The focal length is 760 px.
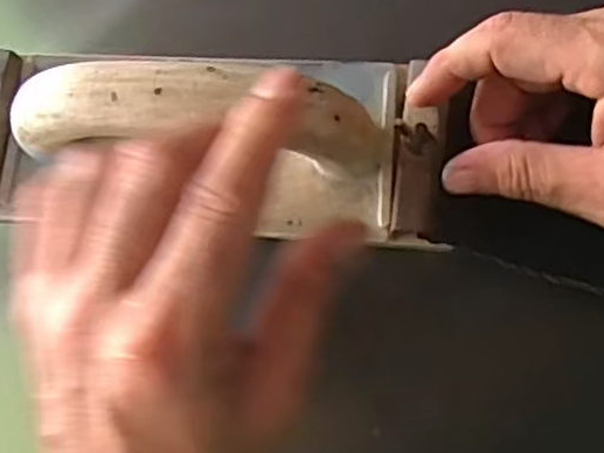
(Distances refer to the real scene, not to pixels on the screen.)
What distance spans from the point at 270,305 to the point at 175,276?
4.6 centimetres

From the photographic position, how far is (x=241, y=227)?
21.8 cm

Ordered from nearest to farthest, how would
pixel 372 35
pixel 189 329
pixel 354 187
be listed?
pixel 189 329, pixel 354 187, pixel 372 35

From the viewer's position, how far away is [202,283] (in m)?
0.21

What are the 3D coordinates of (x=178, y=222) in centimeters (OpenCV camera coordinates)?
(-3.6, -0.1, 21.7)

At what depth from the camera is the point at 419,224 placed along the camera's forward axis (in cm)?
30.9

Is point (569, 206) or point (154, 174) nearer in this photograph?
point (154, 174)

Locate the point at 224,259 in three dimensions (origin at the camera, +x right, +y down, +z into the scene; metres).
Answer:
(-0.022, 0.009, 0.216)

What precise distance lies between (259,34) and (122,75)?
100 mm

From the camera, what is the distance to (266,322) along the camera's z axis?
0.810 feet

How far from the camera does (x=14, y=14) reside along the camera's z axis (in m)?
0.38

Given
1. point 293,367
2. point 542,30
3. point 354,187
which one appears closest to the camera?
point 293,367

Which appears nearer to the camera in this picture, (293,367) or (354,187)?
(293,367)

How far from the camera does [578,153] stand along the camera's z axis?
27.9 centimetres

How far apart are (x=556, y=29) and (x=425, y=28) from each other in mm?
100

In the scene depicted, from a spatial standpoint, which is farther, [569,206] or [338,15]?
[338,15]

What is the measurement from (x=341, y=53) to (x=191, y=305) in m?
0.18

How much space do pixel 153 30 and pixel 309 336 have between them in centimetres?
19.4

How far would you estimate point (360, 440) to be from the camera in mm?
351

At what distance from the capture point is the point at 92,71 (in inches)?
11.05

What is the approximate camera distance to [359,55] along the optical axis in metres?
0.35

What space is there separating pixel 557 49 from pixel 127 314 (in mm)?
169

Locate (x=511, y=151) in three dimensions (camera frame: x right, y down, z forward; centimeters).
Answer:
(7.8, -2.8, 28.9)
